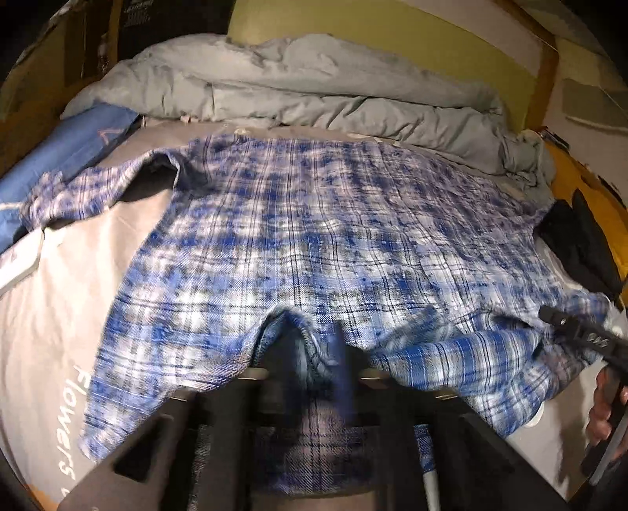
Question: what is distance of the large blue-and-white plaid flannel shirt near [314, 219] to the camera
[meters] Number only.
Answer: 0.275

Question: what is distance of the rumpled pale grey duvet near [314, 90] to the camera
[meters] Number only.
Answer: 0.471

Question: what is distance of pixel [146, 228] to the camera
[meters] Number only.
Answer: 0.221

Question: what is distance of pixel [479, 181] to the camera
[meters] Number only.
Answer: 0.466

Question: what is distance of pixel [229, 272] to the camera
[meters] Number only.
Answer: 0.200

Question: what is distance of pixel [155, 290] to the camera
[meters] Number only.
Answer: 0.170

